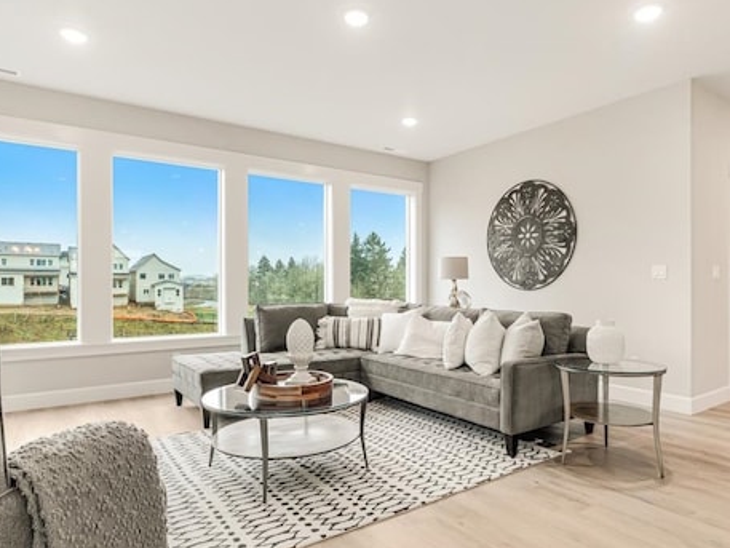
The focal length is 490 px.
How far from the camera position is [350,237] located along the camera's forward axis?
6.08 metres

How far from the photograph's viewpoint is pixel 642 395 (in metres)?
4.07

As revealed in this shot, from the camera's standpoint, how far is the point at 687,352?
12.3 ft

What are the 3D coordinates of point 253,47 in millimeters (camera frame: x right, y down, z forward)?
(-760, -1562, 3480)

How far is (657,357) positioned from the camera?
156 inches

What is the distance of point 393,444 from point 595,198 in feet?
9.86

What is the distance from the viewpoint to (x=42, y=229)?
4472mm

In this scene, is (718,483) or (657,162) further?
(657,162)

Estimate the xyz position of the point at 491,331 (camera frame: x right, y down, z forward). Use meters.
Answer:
(0.87, 0.39, 3.32)

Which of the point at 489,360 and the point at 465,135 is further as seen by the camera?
the point at 465,135

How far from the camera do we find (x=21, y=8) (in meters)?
3.07

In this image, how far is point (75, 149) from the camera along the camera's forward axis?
4.55 metres

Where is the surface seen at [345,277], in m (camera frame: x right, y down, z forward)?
(-0.22, 0.04, 6.02)

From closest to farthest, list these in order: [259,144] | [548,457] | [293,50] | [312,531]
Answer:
[312,531] < [548,457] < [293,50] < [259,144]

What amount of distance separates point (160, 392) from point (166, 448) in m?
1.72

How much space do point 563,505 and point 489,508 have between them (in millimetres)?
358

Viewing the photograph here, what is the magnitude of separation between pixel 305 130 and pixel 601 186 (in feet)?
10.1

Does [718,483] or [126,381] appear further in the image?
[126,381]

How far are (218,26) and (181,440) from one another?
8.87 feet

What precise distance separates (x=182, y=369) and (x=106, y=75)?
7.84 ft

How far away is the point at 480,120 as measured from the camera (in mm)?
4979

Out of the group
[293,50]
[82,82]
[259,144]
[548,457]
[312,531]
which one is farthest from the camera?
[259,144]

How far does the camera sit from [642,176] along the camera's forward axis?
13.5 ft
